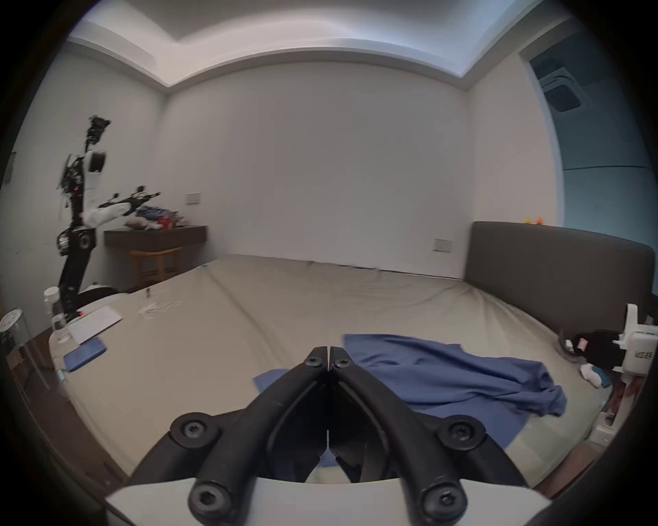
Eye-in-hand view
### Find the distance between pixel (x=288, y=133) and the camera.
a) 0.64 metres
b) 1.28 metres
b

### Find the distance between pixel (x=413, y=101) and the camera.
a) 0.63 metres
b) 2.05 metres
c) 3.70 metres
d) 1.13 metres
d

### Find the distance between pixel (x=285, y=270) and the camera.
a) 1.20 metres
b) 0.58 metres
a

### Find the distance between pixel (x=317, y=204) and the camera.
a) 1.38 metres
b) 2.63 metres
a

